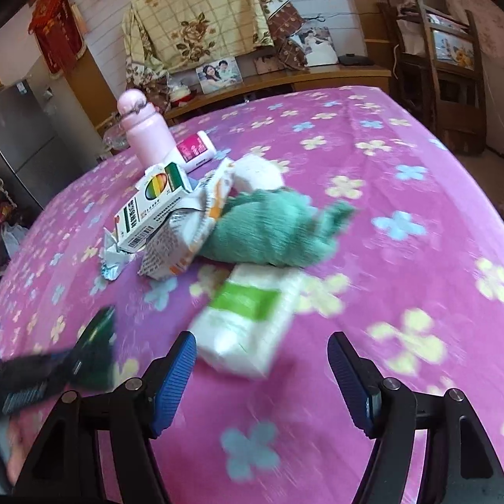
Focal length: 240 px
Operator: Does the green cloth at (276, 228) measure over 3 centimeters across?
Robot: Yes.
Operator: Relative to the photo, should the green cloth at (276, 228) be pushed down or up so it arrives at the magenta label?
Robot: Up.
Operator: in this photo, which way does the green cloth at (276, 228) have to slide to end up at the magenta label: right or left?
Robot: Left.
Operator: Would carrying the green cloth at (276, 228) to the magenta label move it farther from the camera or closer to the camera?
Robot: Farther.
